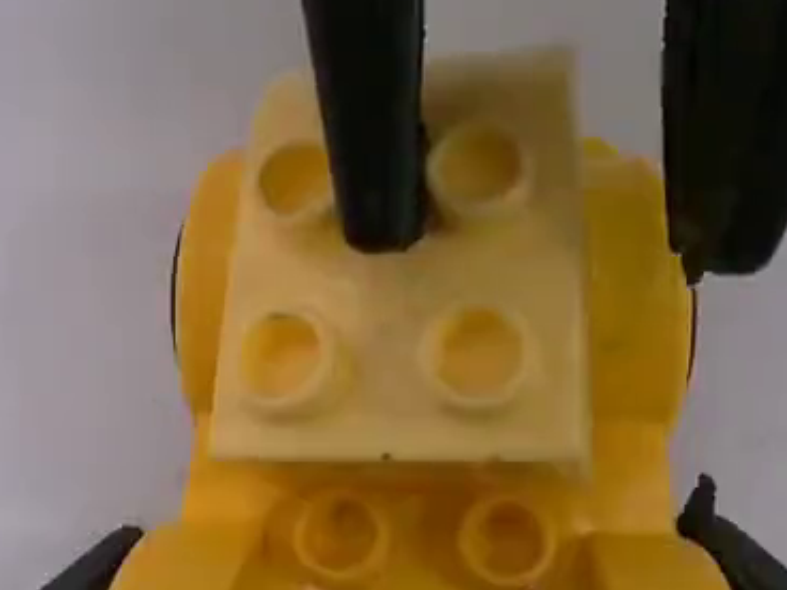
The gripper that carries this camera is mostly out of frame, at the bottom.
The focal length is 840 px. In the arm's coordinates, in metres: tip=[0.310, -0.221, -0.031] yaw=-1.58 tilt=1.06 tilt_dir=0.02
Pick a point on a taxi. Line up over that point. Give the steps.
Taxi: pixel (428, 516)
Where the gripper would land: (418, 567)
Gap right in the picture ≈ 0.002 m
Gap up in the picture ≈ 0.000 m
Picture right, in the arm's axes = (cos(yaw), sin(yaw)) = (cos(-1.58), sin(-1.58)) = (-0.009, -1.000)
Picture up, in the arm's axes = (-sin(yaw), cos(yaw)) = (1.000, -0.009)
Move = gap right × picture right + gap up × picture up = 0.002 × (-0.009, -1.000) + 0.000 × (1.000, -0.009) = (0.000, -0.002) m
Goal = tip + move = (0.310, -0.221) + (0.000, -0.002) = (0.310, -0.223) m
Length of the move = √(0.000² + (-0.002)²) = 0.002 m
Lined up to begin with (within 0.02 m)? 0.002 < 0.02, so yes
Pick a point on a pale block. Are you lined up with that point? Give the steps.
Pale block: pixel (535, 281)
Where the gripper would land: (418, 567)
Gap right in the picture ≈ 0.013 m
Gap up in the picture ≈ 0.015 m
Picture right, in the arm's axes = (cos(yaw), sin(yaw)) = (cos(-1.58), sin(-1.58)) = (-0.009, -1.000)
Picture up, in the arm's axes = (-sin(yaw), cos(yaw)) = (1.000, -0.009)
Move = gap right × picture right + gap up × picture up = 0.013 × (-0.009, -1.000) + 0.015 × (1.000, -0.009) = (0.015, -0.013) m
Goal = tip + move = (0.310, -0.221) + (0.015, -0.013) = (0.325, -0.234) m
Length of the move = √(0.015² + (-0.013)²) = 0.01985 m
Lined up (within 0.02 m)? 0.01985 < 0.02, so yes
